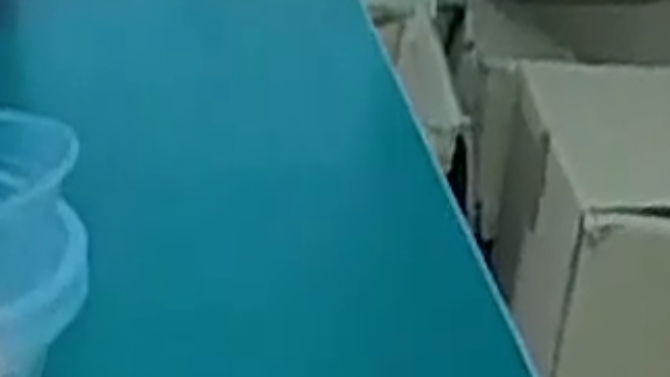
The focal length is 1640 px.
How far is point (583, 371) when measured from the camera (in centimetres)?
155.9

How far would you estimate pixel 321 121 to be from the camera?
100.9 centimetres

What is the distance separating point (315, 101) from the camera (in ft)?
3.25

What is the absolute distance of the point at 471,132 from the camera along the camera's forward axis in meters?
1.71

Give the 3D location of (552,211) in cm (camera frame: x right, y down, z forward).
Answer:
(23.1, 2.5, 177.9)

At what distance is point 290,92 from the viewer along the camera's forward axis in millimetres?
978

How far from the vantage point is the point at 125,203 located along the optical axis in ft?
2.18

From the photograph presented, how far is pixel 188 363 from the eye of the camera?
0.62 m

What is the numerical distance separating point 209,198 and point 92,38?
0.25 meters

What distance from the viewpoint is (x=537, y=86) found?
1815 mm

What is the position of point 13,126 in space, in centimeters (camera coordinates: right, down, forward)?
(-8.5, -1.7, 42.9)

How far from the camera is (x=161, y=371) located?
0.60 m

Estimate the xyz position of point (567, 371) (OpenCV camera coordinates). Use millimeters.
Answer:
(217, 172, 1560)
